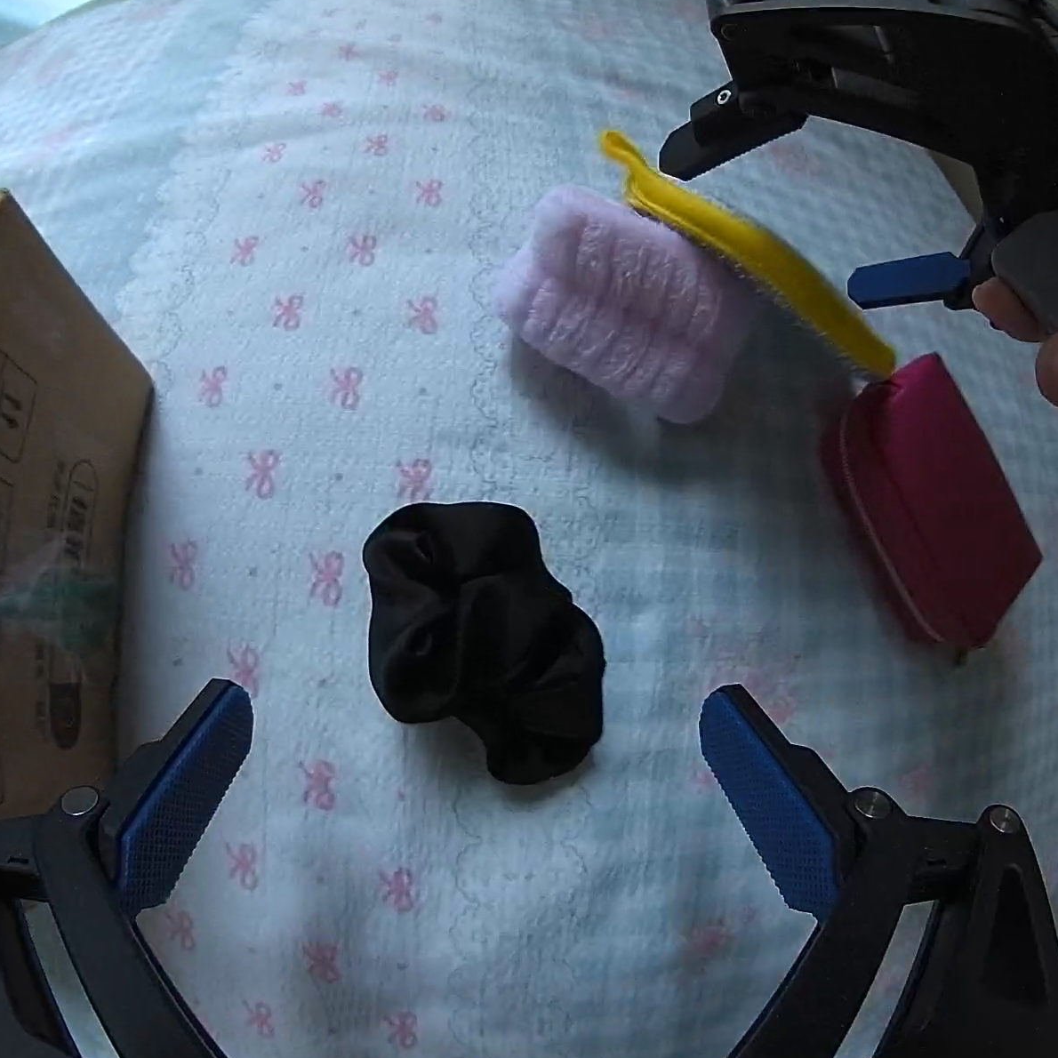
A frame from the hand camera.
Relative to the cardboard box at column 12, row 447, is the camera's pointing error a rightward one?
yes
Suppose the image is cut in two down the middle and only the left piece is saved. Is the part of the cardboard box at column 12, row 447 in the saved piece?
yes
